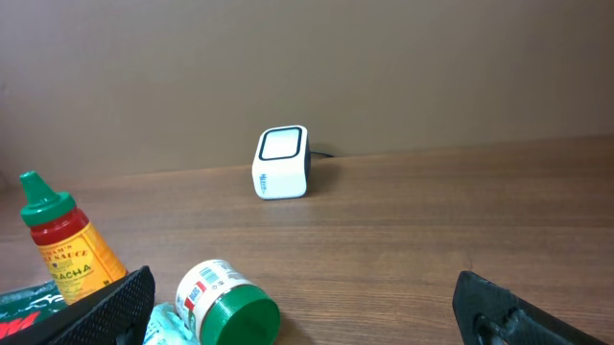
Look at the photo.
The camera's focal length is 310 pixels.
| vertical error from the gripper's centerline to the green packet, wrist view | 22.1 cm down |
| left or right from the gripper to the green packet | left |
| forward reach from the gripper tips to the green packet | 19.2 cm |
